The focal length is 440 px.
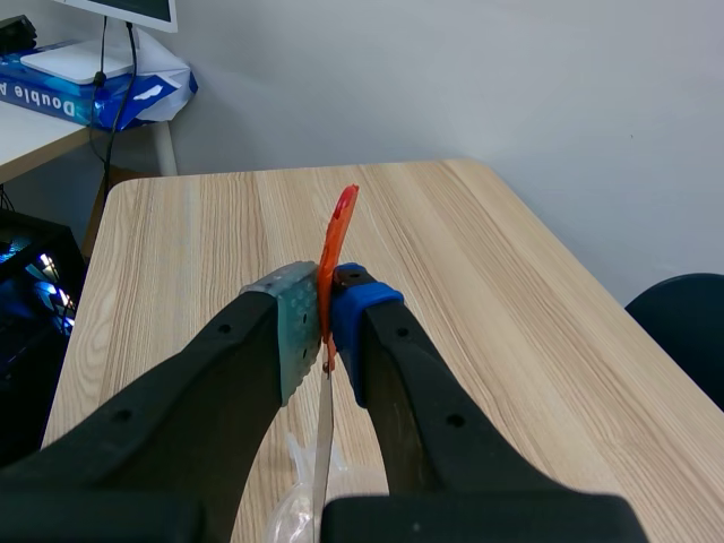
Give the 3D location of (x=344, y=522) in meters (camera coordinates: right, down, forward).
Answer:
(-0.002, 0.024, 0.042)

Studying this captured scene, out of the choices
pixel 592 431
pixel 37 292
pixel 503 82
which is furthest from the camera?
pixel 37 292

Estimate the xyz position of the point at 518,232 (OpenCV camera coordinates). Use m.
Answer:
(0.207, -0.051, 0.613)

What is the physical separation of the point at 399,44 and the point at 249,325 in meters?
0.708

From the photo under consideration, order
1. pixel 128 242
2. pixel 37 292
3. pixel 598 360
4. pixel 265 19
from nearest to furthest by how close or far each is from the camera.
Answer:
pixel 598 360 → pixel 128 242 → pixel 265 19 → pixel 37 292

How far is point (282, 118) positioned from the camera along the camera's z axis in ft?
2.756

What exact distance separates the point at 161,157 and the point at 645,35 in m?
0.897

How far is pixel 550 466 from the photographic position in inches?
14.39

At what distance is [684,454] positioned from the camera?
1.255 ft

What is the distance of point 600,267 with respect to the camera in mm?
792

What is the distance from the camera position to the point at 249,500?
330mm

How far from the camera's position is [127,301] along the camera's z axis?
468mm

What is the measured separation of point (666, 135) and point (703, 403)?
404mm

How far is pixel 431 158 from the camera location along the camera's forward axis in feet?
2.585

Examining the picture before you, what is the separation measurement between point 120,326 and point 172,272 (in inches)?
3.44

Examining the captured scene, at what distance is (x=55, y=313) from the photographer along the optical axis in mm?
1086

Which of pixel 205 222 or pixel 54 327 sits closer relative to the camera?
pixel 205 222

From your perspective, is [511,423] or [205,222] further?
[205,222]

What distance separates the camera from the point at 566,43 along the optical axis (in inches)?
24.24

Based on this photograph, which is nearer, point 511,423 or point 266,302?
point 266,302

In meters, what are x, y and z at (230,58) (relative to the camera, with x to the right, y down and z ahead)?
(-0.253, -0.385, 0.800)

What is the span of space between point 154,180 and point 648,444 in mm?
680

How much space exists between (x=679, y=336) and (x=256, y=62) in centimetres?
76.8
